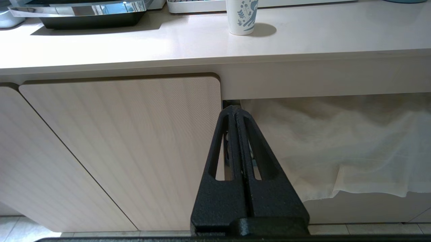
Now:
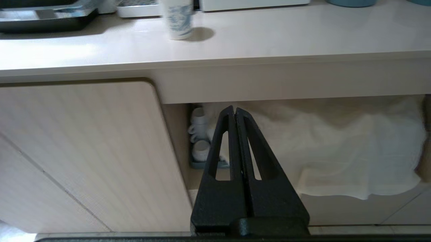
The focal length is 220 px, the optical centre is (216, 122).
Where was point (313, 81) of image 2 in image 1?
[379, 76]
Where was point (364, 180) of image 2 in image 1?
[403, 177]
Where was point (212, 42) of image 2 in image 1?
[276, 38]
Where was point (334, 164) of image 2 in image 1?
[372, 161]
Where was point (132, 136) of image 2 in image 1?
[185, 133]
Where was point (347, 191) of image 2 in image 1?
[385, 188]
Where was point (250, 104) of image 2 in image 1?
[288, 101]
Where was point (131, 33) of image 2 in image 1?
[186, 28]
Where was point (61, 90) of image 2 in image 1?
[125, 85]
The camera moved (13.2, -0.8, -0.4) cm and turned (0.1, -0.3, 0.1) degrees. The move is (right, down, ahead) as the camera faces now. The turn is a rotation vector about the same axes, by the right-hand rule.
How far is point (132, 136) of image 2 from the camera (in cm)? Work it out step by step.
In image 1: (185, 133)
Lens distortion: small
With the camera's turn undone = (185, 133) rotated by (-0.1, 0.3, -0.1) degrees = (186, 133)
Disparity in x = 186 - 132 = 54 px
Pixels from centre = 186 - 216 = -30 px
Depth = (focal length * move right - pixels from centre * move ahead) / disparity = (220 * 13.2 - (-30) * (-0.4)) / 54 = (2904 - 12) / 54 = 2892 / 54 = 53.6 cm
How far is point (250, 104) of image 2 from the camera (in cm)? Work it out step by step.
In image 1: (288, 101)
Lens distortion: small
With the camera's turn undone = (288, 101) rotated by (-0.1, 0.3, -0.1) degrees = (289, 101)
Disparity in x = 289 - 250 = 39 px
Pixels from centre = 289 - 216 = 73 px
Depth = (focal length * move right - pixels from centre * move ahead) / disparity = (220 * 13.2 - 73 * (-0.4)) / 39 = (2904 - (-29.2)) / 39 = 2933.2 / 39 = 75.2 cm
